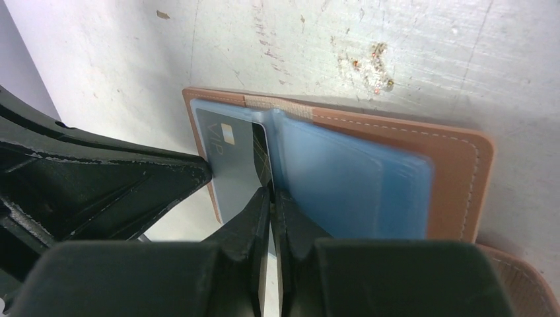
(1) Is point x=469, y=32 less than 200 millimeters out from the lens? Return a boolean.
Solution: true
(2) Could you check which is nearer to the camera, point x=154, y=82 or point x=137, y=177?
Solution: point x=137, y=177
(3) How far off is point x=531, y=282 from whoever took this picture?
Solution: roughly 87 millimeters
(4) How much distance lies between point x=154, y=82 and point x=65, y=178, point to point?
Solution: roughly 93 millimeters
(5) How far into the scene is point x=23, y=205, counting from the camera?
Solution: roughly 125 millimeters
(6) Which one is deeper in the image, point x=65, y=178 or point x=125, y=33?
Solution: point x=125, y=33
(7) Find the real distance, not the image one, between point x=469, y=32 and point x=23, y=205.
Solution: roughly 178 millimeters
